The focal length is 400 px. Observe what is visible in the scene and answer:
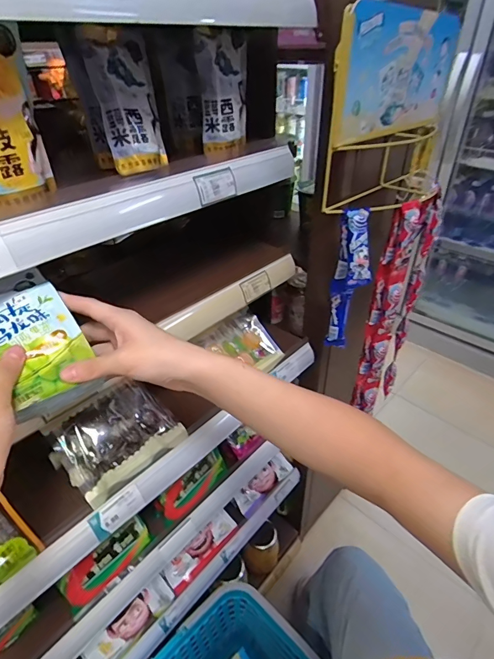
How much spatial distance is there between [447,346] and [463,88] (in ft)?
3.80

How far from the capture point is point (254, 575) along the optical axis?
1049 millimetres

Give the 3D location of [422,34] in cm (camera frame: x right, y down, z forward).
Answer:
(25.3, -42.6, 57.0)

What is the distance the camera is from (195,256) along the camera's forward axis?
2.496 ft

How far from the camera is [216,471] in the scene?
71.6 cm

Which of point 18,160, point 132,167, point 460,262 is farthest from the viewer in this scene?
point 460,262

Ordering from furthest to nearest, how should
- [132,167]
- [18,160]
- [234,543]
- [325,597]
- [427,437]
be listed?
[427,437]
[234,543]
[325,597]
[132,167]
[18,160]

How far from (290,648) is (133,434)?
0.52 m

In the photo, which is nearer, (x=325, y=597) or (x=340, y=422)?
(x=340, y=422)

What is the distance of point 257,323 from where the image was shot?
730 mm

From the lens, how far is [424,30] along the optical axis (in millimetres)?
568

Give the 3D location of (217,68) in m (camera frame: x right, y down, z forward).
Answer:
(-0.036, -0.314, 0.477)

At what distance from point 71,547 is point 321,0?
74.0 centimetres

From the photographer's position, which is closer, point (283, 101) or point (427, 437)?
point (427, 437)

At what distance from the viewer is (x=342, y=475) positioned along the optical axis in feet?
1.29

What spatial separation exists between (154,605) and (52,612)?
0.24 meters

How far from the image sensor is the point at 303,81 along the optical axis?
189.3cm

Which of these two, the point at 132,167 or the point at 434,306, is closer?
the point at 132,167

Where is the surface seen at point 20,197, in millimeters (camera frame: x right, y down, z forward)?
(-206, -120, 359)

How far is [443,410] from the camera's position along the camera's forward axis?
1.72 m

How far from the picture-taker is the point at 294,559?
1124mm

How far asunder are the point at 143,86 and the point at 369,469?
0.48m

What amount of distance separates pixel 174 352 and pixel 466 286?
2.07 meters
